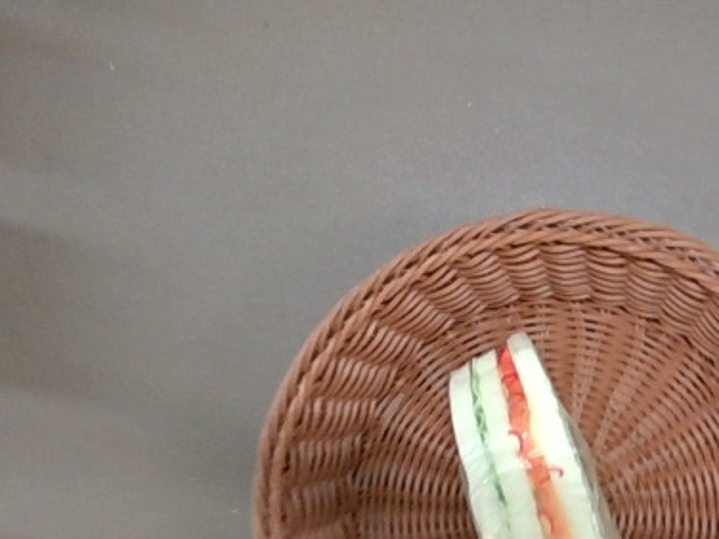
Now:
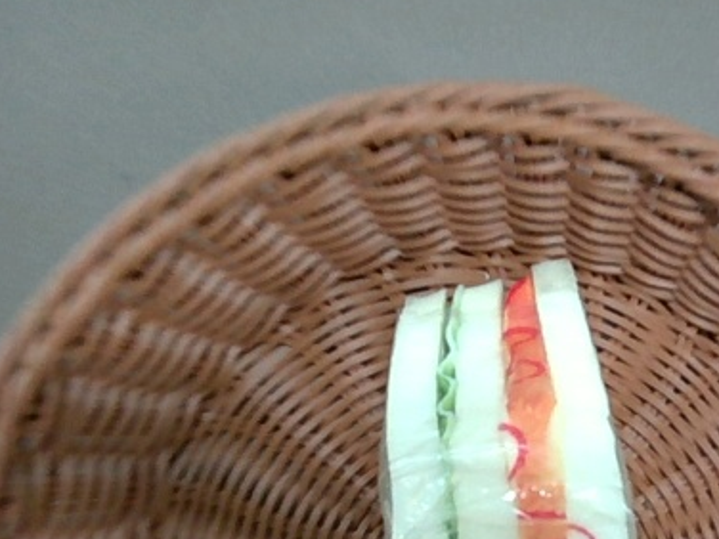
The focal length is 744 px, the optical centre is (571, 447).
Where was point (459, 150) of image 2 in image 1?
[475, 261]
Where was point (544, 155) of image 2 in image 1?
[523, 251]
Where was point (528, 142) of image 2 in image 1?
[513, 246]
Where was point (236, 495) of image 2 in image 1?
[395, 488]
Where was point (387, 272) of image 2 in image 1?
[449, 333]
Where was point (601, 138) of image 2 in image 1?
[553, 235]
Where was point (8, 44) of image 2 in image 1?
[200, 257]
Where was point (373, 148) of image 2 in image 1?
[428, 274]
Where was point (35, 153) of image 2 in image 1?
[229, 316]
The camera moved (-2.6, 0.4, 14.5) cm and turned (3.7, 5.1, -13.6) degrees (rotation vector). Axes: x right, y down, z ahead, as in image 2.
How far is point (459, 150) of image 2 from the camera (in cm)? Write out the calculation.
Same point in image 1: (475, 261)
Lens distortion: small
Corrected for the turn = (475, 261) rotated by (-3.7, -5.1, 13.6) degrees = (450, 284)
Parallax in y = 284 - 150 = 134 px
Pixels from centre = 284 - 447 = -163 px
Depth = (focal length * move down - pixels from centre * move ahead) / parallax = (744 * 0.4 - (-163) * 14.5) / 134 = (297.6 - (-2363.5)) / 134 = 2661.1 / 134 = 19.9 cm
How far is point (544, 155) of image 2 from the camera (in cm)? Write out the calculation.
Same point in image 1: (523, 251)
Lens distortion: small
Corrected for the turn = (523, 251) rotated by (-3.7, -5.1, 13.6) degrees = (499, 287)
Parallax in y = 287 - 155 = 132 px
Pixels from centre = 287 - 447 = -160 px
Depth = (focal length * move down - pixels from centre * move ahead) / parallax = (744 * 0.4 - (-160) * 14.5) / 132 = (297.6 - (-2320)) / 132 = 2617.6 / 132 = 19.8 cm
